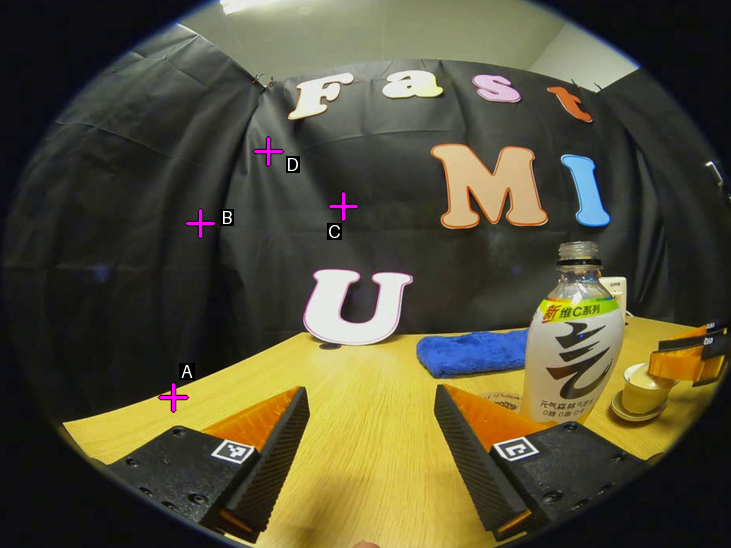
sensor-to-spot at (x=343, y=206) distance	76 cm
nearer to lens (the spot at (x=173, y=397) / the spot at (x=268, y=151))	the spot at (x=173, y=397)
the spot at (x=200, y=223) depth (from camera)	62 cm
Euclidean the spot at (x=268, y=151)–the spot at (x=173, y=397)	87 cm
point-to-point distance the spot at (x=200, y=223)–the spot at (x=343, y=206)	45 cm
